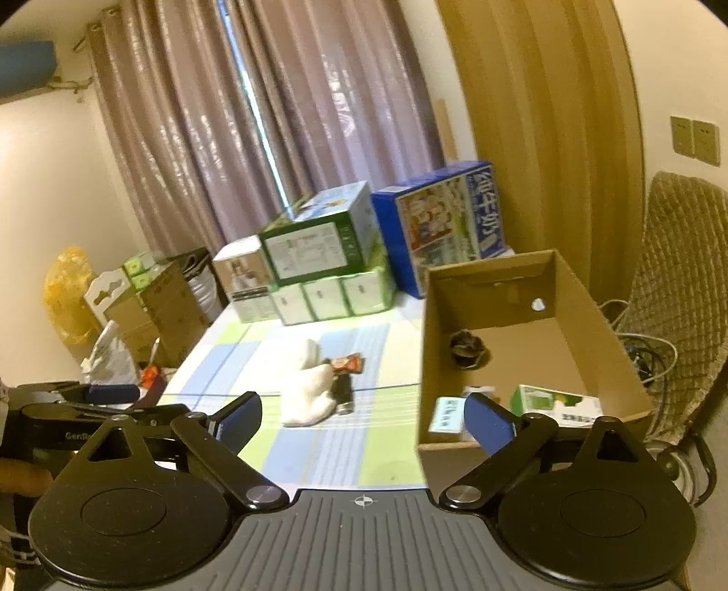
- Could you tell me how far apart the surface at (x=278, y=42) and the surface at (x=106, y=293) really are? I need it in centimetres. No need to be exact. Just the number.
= 150
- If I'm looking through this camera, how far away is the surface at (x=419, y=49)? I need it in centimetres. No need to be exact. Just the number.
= 114
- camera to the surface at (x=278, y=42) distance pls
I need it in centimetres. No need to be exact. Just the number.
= 120
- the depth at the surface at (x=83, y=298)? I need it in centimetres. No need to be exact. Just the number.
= 122
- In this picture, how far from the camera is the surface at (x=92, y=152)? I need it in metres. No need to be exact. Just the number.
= 1.43
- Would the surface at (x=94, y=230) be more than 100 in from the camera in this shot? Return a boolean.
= false
